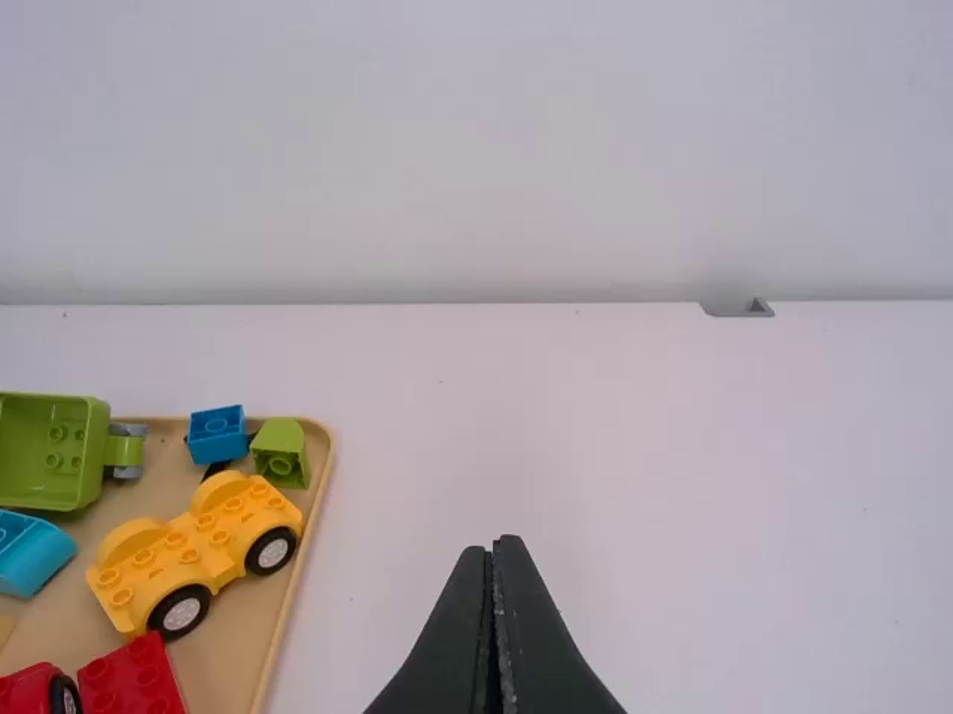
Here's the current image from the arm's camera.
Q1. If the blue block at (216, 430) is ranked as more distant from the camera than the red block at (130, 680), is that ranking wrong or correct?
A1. correct

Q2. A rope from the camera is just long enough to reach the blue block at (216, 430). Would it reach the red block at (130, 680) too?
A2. yes

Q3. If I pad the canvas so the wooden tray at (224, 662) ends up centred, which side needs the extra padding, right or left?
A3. left

